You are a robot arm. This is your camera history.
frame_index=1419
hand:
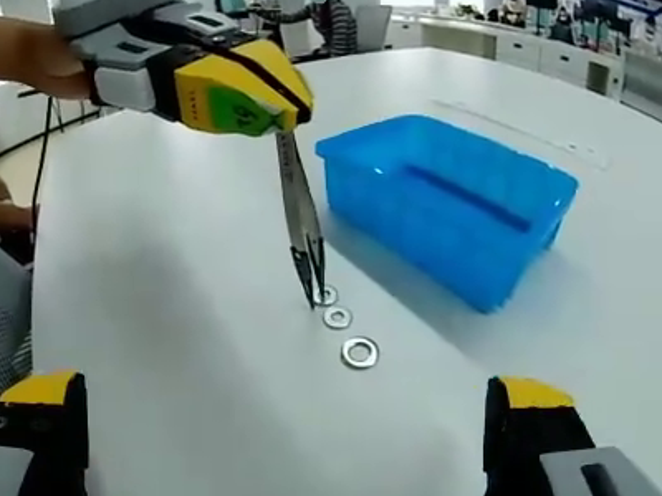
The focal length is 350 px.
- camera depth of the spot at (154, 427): 0.135 meters.
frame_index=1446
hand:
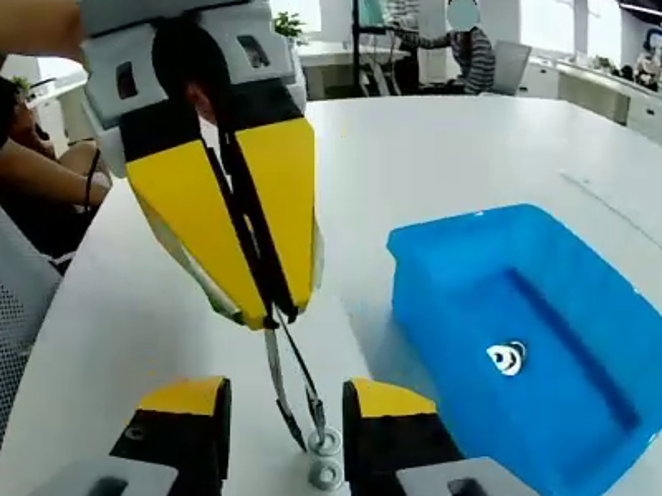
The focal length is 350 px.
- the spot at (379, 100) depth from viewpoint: 0.702 meters.
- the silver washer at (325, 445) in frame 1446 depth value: 0.143 meters.
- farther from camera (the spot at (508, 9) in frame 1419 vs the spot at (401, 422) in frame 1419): The spot at (508, 9) in frame 1419.
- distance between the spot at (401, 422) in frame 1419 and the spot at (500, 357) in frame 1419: 0.065 meters.
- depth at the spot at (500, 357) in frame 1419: 0.165 meters.
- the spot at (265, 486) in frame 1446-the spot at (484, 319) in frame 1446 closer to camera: The spot at (265, 486) in frame 1446.
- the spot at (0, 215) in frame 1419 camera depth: 0.424 meters.
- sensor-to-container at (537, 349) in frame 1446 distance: 0.178 meters.
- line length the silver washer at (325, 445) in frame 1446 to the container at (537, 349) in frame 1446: 0.133 meters.
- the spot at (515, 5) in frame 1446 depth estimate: 3.093 meters.
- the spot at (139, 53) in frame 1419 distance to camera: 0.116 meters.
